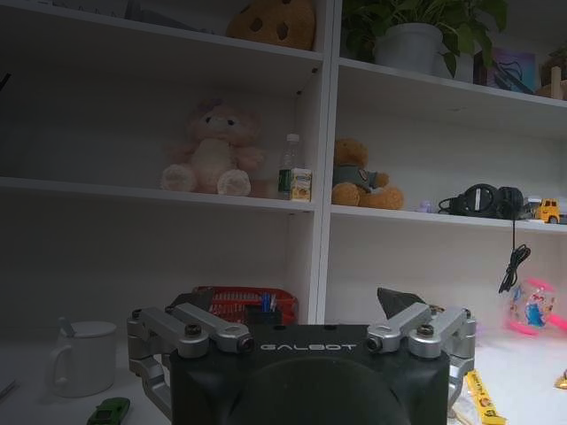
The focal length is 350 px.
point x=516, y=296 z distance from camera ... 1136 millimeters
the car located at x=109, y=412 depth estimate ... 458 millimeters
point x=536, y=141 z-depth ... 1202 millimeters
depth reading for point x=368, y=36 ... 923 millimeters
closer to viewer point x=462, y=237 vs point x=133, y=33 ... point x=133, y=33
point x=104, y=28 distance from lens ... 700 millimeters
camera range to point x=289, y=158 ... 863 millimeters
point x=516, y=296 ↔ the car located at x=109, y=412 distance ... 1215 millimeters
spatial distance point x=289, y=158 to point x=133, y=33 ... 431 millimeters
